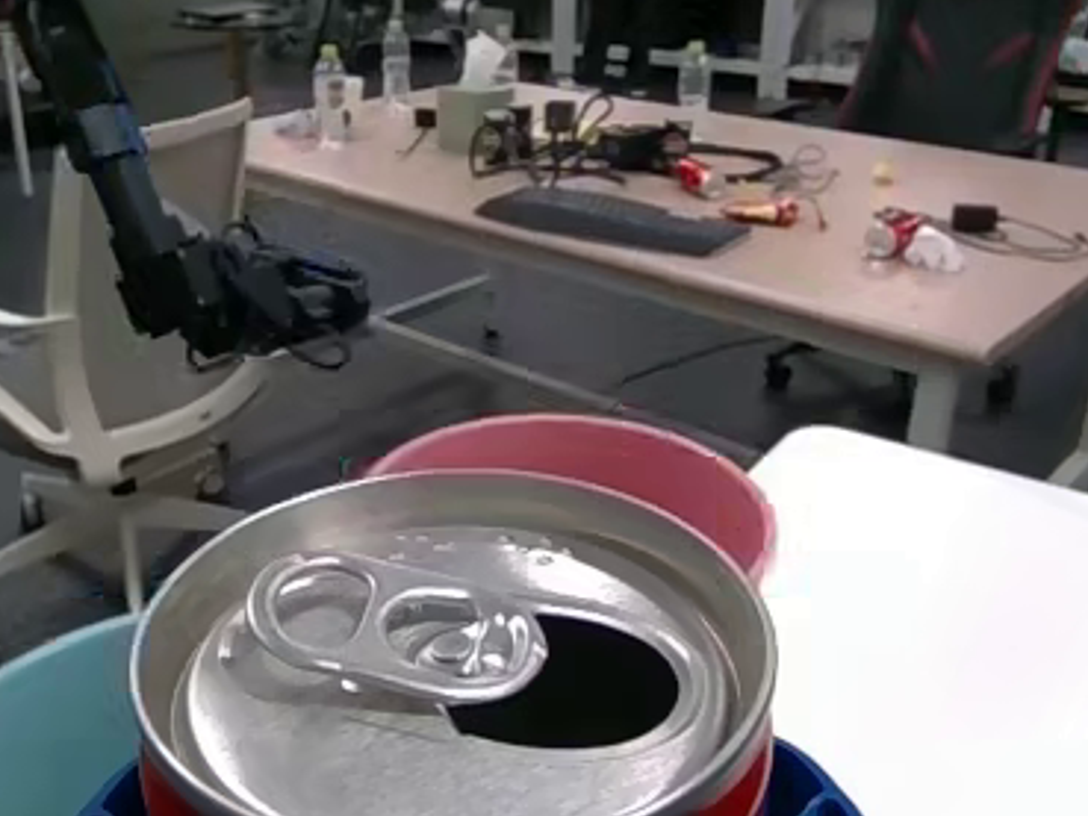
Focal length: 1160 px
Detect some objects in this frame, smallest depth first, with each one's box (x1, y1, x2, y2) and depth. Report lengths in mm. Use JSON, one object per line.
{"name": "pink bucket", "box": [369, 415, 775, 580], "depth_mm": 502}
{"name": "black keyboard", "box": [478, 186, 749, 256], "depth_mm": 1935}
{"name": "tissue box", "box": [436, 85, 513, 156], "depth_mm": 2330}
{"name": "clear plastic bottle", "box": [678, 38, 711, 112], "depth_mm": 2420}
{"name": "clear plastic bottle", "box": [313, 44, 348, 147], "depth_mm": 2438}
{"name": "clear plastic bottle", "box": [380, 18, 413, 109], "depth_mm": 2886}

